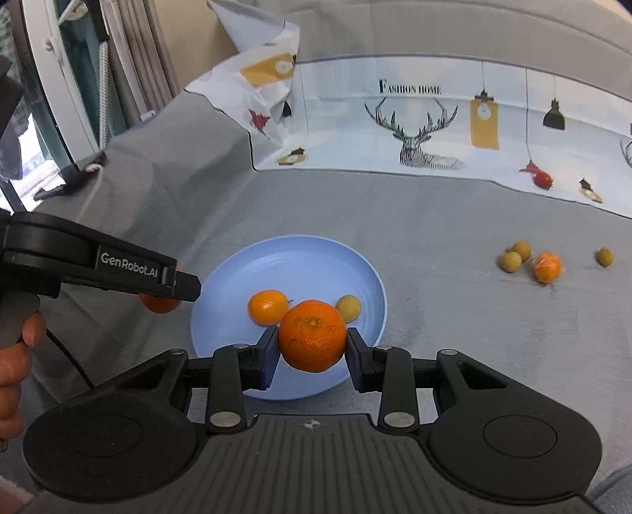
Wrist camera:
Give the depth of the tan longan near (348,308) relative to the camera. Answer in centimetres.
27.2 cm

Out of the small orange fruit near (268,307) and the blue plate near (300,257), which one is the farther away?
the blue plate

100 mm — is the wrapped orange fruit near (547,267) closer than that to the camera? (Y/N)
N

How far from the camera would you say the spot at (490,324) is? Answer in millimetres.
253 mm

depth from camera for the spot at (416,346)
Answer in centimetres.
25.3 cm

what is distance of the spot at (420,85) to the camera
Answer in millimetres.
467 mm

